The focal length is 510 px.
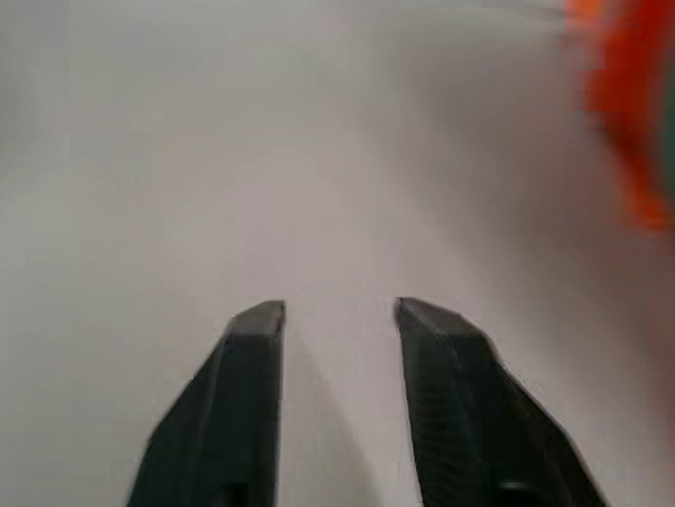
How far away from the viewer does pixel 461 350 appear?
0.07m

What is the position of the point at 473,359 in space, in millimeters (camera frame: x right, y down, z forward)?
(19, 15, 71)

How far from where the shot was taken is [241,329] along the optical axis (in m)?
0.08

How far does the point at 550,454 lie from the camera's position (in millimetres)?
62

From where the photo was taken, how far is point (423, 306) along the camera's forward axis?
0.307ft

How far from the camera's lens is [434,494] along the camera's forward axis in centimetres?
7.3

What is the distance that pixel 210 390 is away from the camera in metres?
0.07

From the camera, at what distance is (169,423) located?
64 mm

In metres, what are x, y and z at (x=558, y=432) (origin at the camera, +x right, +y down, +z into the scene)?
(0.028, 0.023, 0.065)

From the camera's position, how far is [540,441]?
0.06 meters

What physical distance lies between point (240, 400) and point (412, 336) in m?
0.04

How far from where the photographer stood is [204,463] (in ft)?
0.19

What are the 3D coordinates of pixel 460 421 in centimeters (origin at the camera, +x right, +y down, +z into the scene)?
(1.5, 2.1, 6.4)
